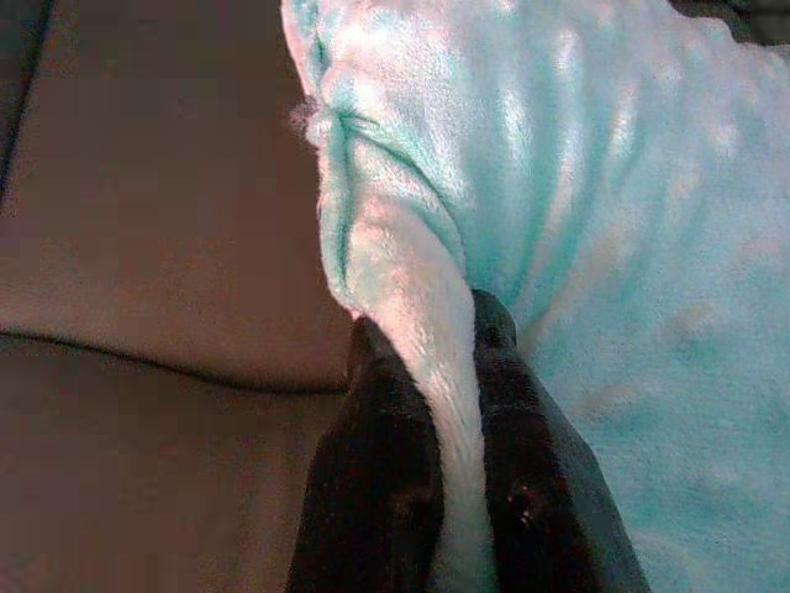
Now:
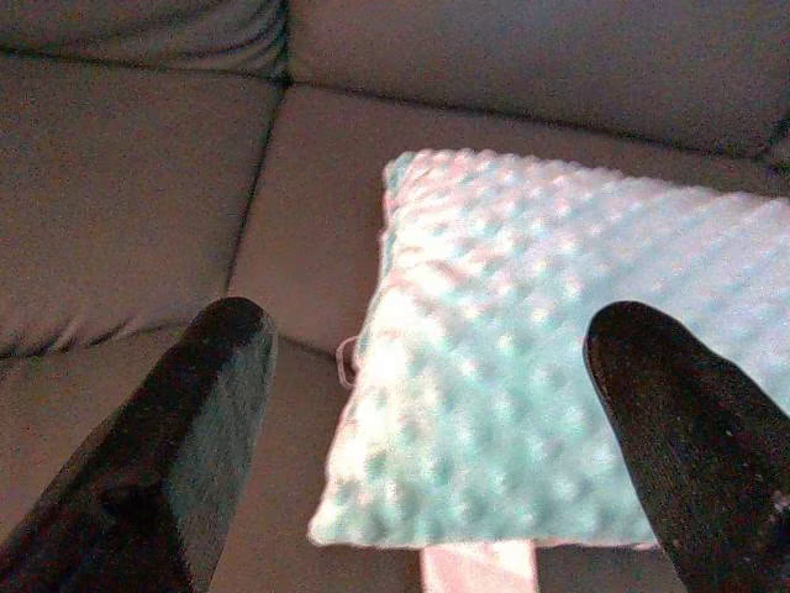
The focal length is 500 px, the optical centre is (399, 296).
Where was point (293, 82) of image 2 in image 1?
out of view
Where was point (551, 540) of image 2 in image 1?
out of view
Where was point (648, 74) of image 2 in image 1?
out of view
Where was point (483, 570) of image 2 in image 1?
out of view
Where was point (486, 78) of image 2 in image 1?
out of view
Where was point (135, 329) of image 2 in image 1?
out of view
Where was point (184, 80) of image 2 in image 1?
out of view
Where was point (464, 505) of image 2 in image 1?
out of view
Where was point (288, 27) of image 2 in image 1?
out of view
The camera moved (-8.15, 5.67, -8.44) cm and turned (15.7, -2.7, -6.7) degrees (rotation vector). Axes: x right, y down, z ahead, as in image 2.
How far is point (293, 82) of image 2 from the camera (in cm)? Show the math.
In image 1: out of view, so can't triangulate
Estimated depth ≈ 45.9 cm
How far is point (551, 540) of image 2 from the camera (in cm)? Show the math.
In image 1: out of view, so can't triangulate
Estimated depth ≈ 20.2 cm
